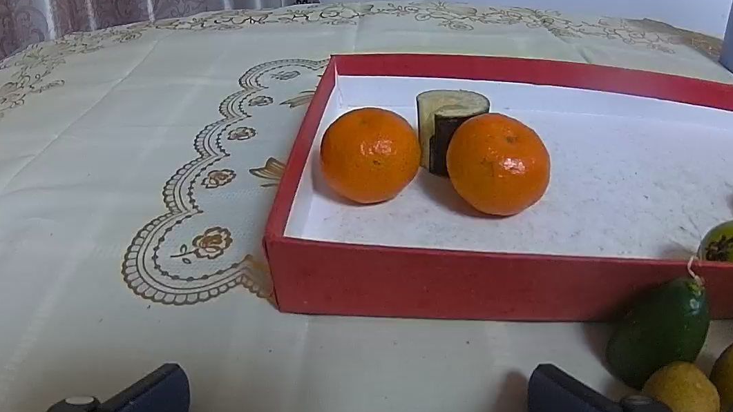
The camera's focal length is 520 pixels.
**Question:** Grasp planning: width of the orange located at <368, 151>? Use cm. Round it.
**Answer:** 4

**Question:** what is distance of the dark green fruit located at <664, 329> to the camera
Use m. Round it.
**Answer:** 0.14

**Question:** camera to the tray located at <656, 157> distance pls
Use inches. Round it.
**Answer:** 11

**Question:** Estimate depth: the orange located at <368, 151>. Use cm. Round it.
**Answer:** 21

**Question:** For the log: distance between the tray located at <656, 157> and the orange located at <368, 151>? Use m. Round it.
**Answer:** 0.18

